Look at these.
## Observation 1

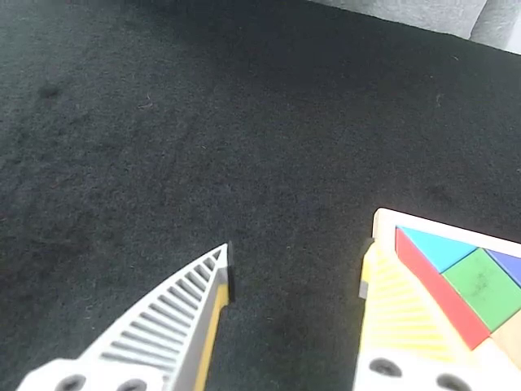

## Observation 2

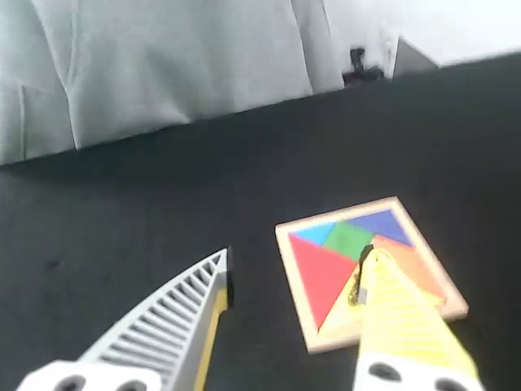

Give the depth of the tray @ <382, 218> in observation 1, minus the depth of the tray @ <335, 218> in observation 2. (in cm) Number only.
-14.3
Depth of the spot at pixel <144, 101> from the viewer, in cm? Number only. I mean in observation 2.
52.5
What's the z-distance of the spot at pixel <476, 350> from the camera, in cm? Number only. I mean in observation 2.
25.8
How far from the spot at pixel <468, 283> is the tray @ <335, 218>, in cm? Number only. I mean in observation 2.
12.2
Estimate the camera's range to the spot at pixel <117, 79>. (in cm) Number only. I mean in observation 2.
50.0
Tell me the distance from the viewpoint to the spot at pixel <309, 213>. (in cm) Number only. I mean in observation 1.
22.2
